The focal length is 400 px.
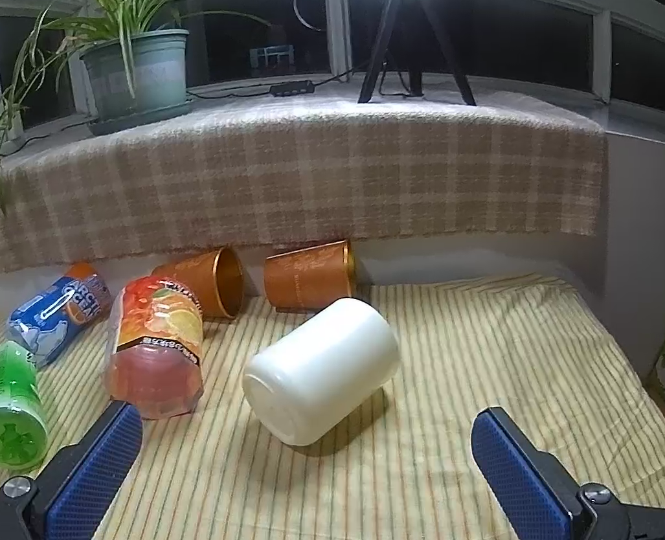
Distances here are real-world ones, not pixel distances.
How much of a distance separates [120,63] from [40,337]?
324 mm

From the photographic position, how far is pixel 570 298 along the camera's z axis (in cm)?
39.7

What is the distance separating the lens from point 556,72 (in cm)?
103.7

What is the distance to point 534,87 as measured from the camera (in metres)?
1.047

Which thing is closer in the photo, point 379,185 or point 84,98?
point 379,185

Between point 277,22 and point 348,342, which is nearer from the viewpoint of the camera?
point 348,342

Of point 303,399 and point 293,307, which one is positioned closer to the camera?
point 303,399

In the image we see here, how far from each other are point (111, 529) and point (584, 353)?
41.5 centimetres

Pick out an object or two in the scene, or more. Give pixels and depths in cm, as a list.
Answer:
- white cup [320, 369]: 24.3 cm
- striped bed [364, 537]: 19.8 cm

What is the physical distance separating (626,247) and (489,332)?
0.290 metres

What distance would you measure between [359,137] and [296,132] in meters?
0.058

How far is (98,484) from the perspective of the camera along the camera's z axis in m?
0.074

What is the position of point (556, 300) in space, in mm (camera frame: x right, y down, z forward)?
(250, 31, 392)

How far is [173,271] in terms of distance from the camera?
377mm

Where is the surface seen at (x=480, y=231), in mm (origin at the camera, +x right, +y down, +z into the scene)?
(161, -43, 411)

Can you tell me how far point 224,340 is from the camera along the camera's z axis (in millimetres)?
365

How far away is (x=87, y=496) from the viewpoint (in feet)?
0.220

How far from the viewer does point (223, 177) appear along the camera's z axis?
36.5 centimetres
